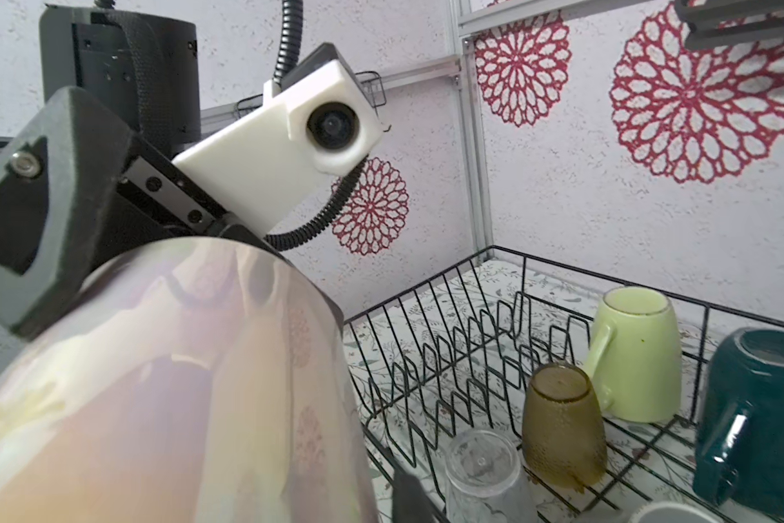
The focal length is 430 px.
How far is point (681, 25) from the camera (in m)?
0.517
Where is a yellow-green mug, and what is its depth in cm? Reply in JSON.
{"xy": [634, 344], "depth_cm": 40.1}
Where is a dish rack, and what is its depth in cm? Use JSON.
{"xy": [466, 352], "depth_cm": 62.5}
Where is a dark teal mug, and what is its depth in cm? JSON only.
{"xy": [772, 419], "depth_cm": 30.3}
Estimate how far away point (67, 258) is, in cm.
9.5
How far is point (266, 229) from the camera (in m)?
0.204
